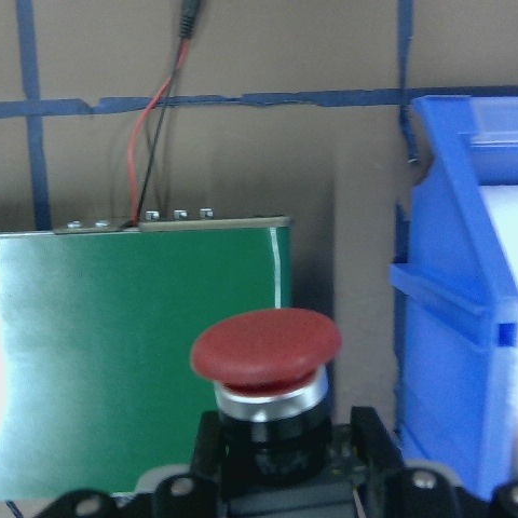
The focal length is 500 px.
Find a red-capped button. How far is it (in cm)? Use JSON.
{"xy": [254, 351], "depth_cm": 13.6}
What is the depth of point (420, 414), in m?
0.32
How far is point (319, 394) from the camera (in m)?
0.14
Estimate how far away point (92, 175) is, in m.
0.34
